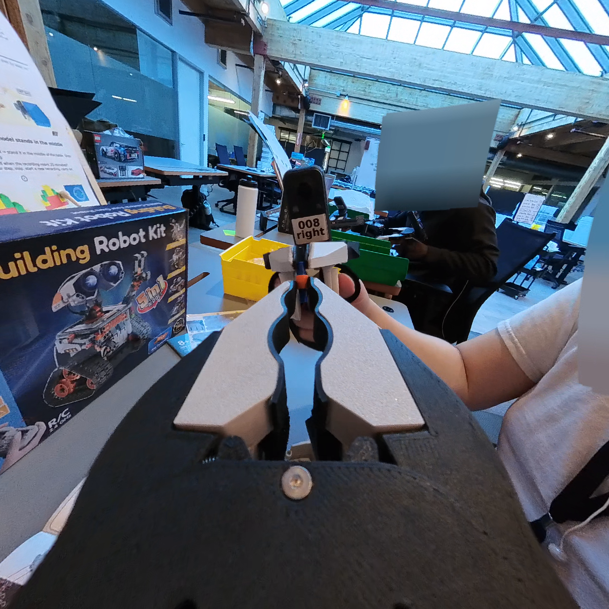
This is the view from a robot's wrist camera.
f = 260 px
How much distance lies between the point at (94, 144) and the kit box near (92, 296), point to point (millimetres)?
~1926 mm
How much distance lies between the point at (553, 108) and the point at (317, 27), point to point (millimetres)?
~4525 mm
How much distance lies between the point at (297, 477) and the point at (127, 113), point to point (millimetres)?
~6222 mm
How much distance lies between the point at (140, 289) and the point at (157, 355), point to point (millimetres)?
~132 mm
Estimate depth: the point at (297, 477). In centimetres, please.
~5.2 cm
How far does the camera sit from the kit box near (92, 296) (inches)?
~11.0 in
